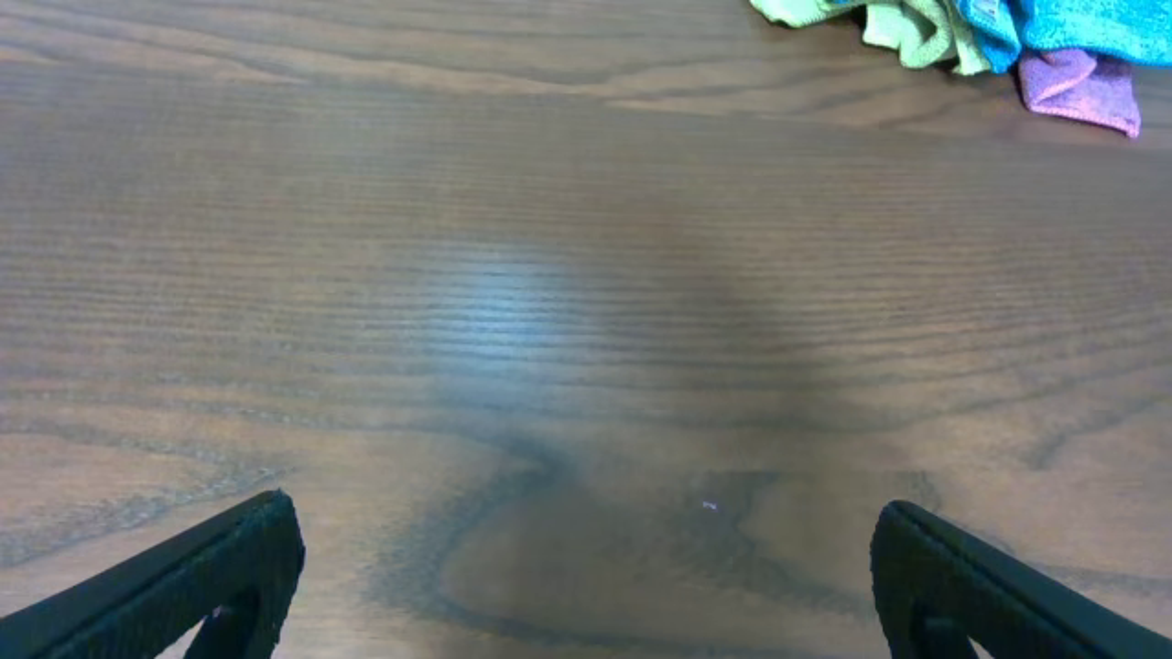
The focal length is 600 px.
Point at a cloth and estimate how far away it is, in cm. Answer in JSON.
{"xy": [1075, 83], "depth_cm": 31.8}
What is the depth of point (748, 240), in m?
0.252
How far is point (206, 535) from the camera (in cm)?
7.4
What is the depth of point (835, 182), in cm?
27.7
